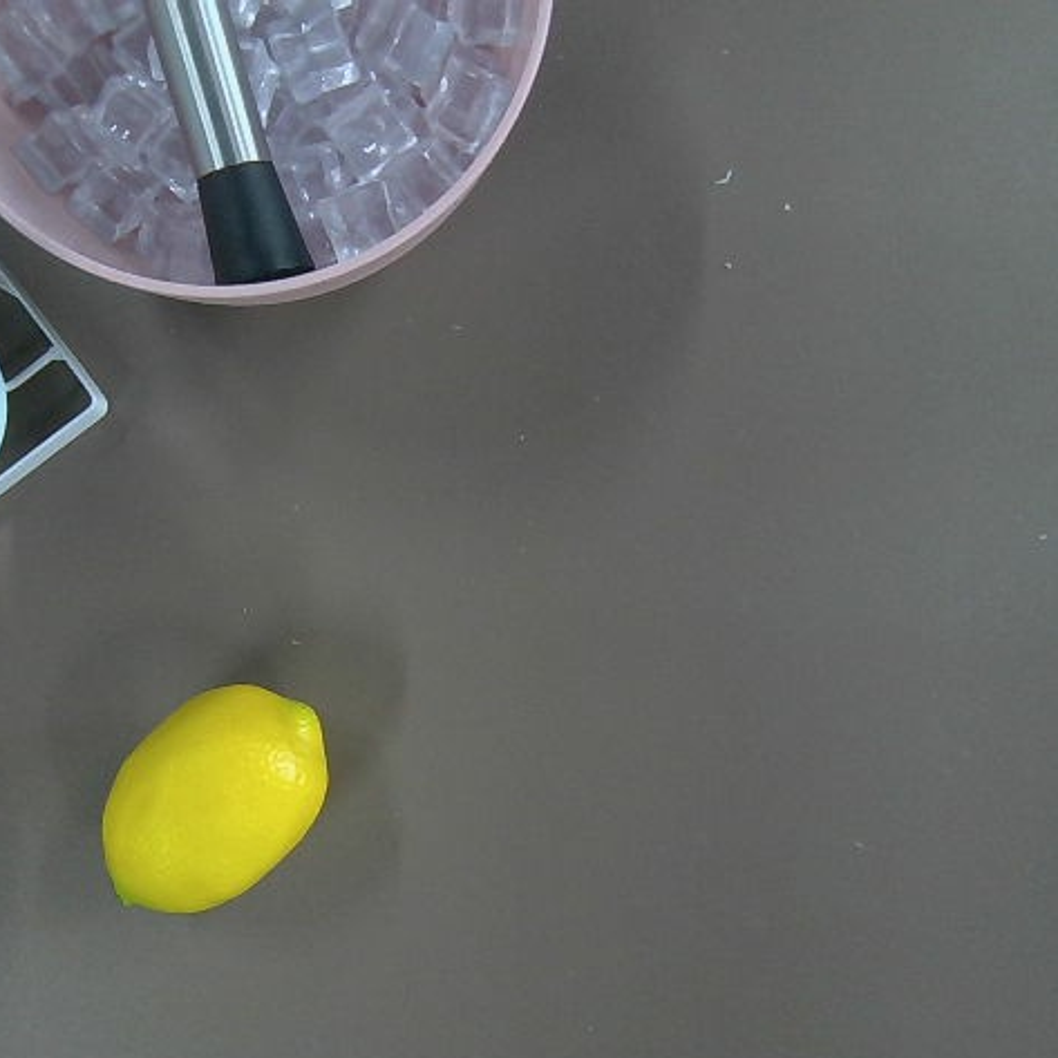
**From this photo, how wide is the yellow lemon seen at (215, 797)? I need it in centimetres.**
6.3cm

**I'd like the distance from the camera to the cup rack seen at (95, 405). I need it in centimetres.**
39.2cm

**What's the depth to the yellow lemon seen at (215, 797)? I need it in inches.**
13.5in

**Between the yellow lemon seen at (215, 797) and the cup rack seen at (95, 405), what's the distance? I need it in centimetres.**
15.5cm

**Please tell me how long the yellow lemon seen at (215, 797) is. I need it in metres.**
0.088m

